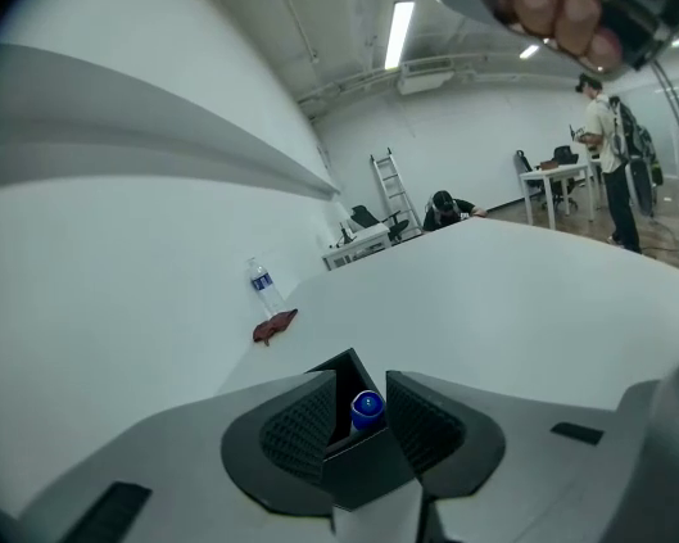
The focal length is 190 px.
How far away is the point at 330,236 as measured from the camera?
82.02 inches

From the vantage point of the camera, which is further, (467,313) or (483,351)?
(467,313)

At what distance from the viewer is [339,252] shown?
154.4cm

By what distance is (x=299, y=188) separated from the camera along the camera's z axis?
1.574 m

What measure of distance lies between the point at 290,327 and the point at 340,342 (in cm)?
22.8

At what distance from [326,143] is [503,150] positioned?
363.6 cm

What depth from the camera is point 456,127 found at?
2909mm

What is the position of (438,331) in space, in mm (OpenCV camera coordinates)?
(164, 101, 289)

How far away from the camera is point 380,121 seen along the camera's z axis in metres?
3.147

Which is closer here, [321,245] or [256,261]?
[256,261]

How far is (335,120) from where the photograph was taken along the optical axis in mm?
3262

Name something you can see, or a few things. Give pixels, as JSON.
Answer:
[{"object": "pen holder", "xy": [347, 376]}, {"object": "person", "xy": [605, 146]}, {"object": "blue-capped pen", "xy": [366, 407]}, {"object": "water bottle", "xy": [262, 289]}]

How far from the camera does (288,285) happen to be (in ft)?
2.993

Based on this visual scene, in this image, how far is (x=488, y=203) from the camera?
320.5 centimetres

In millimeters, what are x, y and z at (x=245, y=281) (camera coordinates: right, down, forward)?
(-321, 33, 637)

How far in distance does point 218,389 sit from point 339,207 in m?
1.473

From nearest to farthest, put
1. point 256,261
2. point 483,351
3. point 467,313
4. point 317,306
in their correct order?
point 483,351 → point 467,313 → point 317,306 → point 256,261

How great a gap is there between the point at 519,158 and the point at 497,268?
4.814 metres
